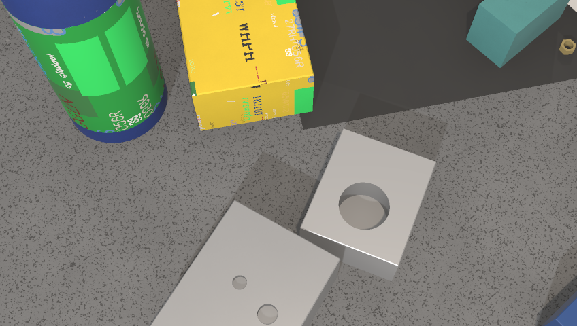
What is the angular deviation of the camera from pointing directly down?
Around 25°.
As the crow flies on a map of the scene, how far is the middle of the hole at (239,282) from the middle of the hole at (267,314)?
Around 2.4 cm.
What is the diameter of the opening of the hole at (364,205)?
Around 3.1 cm.
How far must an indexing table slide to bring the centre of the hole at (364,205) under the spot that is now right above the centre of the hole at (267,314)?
Around 8.7 cm.
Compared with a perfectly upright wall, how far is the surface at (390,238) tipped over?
Around 90°.
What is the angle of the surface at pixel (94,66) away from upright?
Around 0°.
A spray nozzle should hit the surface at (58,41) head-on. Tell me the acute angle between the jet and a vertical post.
Around 90°.
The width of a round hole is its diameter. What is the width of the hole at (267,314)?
Around 1.2 cm.
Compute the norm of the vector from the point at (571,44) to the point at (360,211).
Around 20.5 cm.
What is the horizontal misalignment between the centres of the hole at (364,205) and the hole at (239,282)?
Around 8.7 cm.
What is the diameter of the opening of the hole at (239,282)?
Around 0.8 cm.
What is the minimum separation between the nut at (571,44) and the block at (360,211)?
Around 14.5 cm.
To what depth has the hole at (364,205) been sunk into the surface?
Around 2.0 cm.
